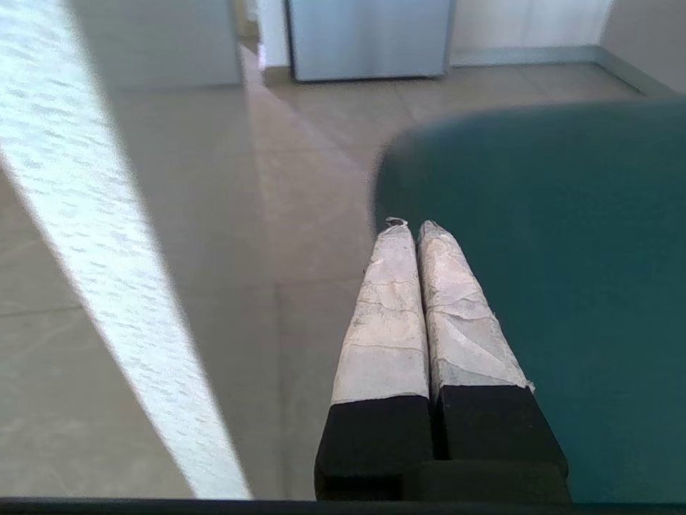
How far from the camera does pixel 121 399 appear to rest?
0.861 meters

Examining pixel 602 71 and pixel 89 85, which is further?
pixel 602 71

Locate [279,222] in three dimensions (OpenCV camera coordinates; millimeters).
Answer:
(-167, -95, 1277)

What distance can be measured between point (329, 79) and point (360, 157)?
0.621 metres

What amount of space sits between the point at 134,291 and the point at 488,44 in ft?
6.985

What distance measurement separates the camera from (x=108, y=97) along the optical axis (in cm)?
17.4

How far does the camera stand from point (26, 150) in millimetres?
183

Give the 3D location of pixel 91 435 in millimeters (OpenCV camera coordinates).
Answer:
(-425, 304, 808)

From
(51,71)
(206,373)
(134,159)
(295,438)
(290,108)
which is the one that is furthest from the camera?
(290,108)

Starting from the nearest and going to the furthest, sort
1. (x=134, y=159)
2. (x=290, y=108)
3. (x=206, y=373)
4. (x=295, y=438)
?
(x=134, y=159) < (x=206, y=373) < (x=295, y=438) < (x=290, y=108)

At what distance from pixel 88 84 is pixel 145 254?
7.6 centimetres

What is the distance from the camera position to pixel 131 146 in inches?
7.55

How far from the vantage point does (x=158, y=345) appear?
0.867 ft

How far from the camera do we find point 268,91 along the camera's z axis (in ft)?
6.263

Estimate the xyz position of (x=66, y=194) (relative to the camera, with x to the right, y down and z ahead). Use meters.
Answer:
(-0.111, -0.025, 0.195)

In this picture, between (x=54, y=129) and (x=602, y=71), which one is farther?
(x=602, y=71)

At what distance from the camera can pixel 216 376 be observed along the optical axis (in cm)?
32.4

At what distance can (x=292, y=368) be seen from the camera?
35.85 inches

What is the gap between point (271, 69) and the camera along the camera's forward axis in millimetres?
1945

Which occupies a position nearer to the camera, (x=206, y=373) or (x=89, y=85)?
(x=89, y=85)

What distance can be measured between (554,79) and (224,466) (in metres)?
2.225

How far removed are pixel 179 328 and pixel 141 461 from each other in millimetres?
645
